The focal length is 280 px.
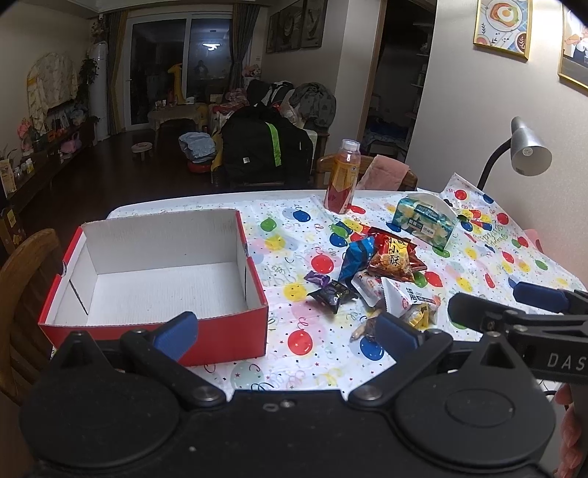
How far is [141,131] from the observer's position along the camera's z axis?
151.81 inches

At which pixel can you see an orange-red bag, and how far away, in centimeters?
(391, 257), 45.3 centimeters

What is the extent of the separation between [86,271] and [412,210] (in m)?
0.71

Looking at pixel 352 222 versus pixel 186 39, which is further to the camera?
pixel 186 39

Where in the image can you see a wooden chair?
(22, 287)

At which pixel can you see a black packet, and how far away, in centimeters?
[332,294], 42.0 centimeters

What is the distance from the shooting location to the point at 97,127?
3299mm

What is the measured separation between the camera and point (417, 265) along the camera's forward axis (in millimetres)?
500

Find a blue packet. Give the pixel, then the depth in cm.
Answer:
[354, 257], 45.7 cm

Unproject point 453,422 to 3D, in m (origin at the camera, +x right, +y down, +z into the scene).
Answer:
(0.035, 0.037, 0.042)

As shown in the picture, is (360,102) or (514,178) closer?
(514,178)

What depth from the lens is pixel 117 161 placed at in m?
2.76

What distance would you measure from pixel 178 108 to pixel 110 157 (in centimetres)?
117.1

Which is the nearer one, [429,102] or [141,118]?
[429,102]

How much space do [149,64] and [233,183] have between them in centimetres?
350.2

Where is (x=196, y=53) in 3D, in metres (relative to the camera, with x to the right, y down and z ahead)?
(-1.572, -3.339, 3.594)

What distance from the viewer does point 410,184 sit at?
3.459 ft

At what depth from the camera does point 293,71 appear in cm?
271.8

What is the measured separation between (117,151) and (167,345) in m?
3.96

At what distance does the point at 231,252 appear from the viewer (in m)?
0.48

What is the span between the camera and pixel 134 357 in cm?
7.1

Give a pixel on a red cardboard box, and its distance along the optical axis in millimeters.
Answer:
(228, 331), 289 millimeters
